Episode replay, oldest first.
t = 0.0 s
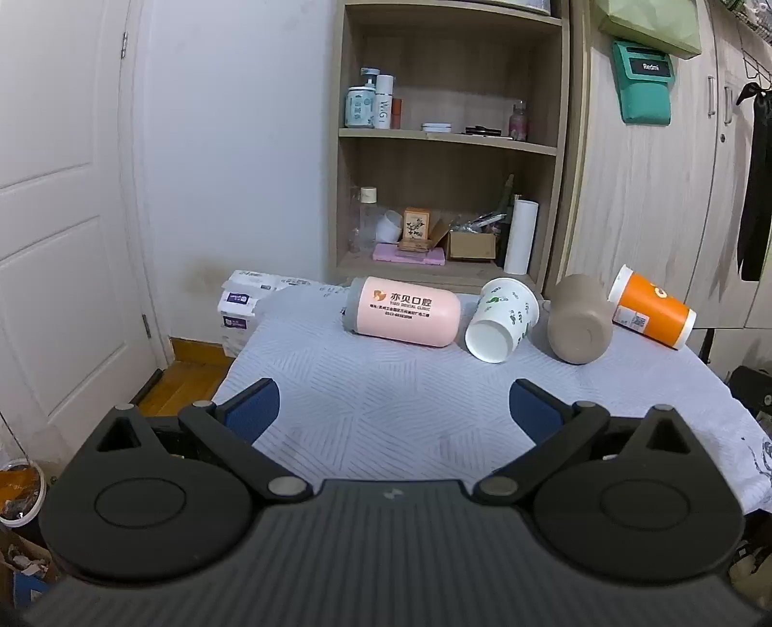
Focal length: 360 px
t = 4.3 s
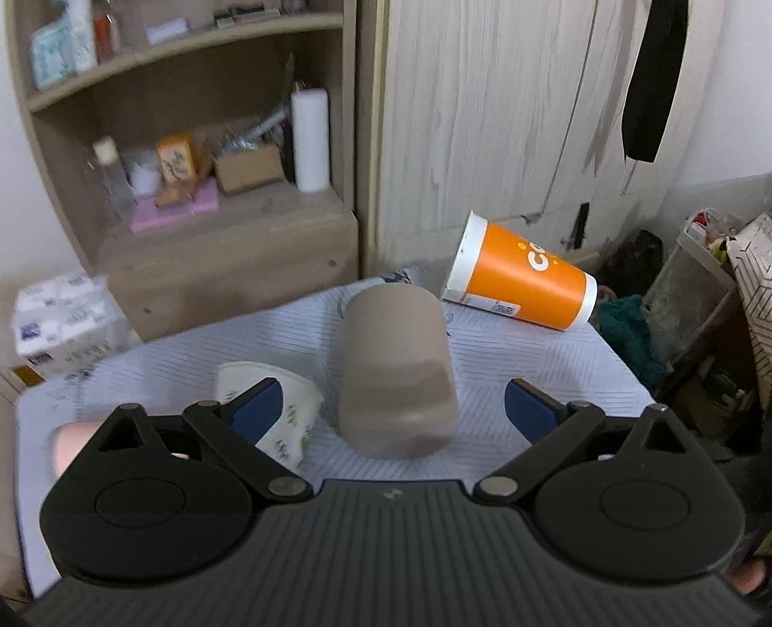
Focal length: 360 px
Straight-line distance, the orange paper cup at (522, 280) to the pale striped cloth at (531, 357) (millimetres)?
approx. 72 millimetres

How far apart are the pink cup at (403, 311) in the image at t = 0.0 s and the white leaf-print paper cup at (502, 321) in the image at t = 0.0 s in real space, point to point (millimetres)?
approx. 98 millimetres

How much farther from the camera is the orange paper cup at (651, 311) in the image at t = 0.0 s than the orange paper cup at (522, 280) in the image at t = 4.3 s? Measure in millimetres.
107 millimetres

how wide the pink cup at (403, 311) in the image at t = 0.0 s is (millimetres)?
approx. 60 millimetres

